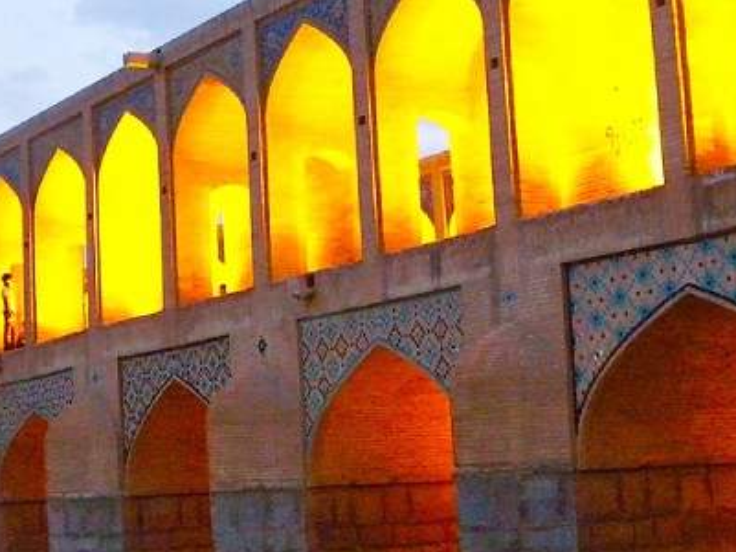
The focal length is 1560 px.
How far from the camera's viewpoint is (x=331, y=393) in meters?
13.0

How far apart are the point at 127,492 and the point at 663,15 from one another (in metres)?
8.02

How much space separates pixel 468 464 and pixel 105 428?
609cm

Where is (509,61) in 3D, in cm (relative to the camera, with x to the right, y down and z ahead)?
(103, -156, 1147)

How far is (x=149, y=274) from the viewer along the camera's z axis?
56.2ft

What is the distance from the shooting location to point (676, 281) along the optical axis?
10.0 metres

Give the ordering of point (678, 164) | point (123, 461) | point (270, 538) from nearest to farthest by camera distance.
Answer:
point (678, 164) < point (270, 538) < point (123, 461)

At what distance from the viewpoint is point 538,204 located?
11.4m

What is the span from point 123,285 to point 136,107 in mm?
2001

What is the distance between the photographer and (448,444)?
1383 centimetres

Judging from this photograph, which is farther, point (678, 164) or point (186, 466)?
point (186, 466)

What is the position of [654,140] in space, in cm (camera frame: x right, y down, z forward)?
(218, -104, 1208)

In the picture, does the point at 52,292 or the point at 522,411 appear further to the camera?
the point at 52,292

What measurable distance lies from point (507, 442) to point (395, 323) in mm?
1880

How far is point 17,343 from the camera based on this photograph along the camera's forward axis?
20.1 meters

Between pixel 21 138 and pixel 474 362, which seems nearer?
pixel 474 362

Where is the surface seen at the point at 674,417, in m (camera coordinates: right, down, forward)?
(2.13, 0.99, 11.01)

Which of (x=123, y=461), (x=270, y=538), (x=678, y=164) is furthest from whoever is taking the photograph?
(x=123, y=461)

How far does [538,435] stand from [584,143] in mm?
2433

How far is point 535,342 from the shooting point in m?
11.0

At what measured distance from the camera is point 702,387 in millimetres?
10979

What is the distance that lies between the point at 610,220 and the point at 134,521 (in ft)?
23.8

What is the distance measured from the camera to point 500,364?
1090 cm
